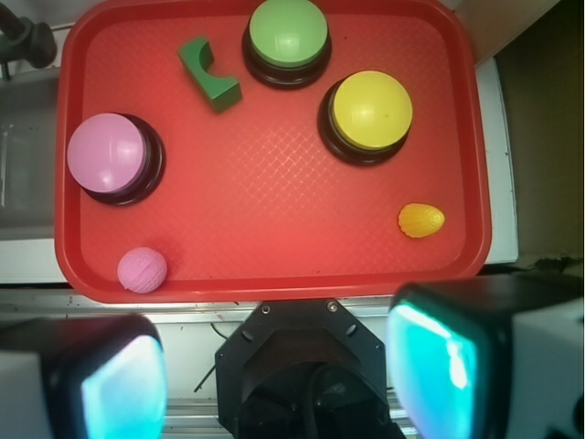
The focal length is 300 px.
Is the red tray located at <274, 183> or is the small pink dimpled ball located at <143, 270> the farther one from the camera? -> Measured from the camera, the farther of the red tray located at <274, 183> and the small pink dimpled ball located at <143, 270> is the red tray.
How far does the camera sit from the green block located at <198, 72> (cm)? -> Measured from the camera, the green block located at <198, 72> is 28.9 cm away.
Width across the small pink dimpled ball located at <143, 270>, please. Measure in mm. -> Side to side, the width of the small pink dimpled ball located at <143, 270> is about 43 mm.
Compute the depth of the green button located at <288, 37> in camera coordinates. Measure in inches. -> The camera is separated from the green button located at <288, 37> by 11.4 in.
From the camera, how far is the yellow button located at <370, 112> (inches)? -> From where the picture was taken, the yellow button located at <370, 112> is about 11.1 in away.
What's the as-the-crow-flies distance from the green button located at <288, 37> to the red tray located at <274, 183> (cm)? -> The red tray located at <274, 183> lies at a distance from the green button located at <288, 37> of about 14.5 cm.
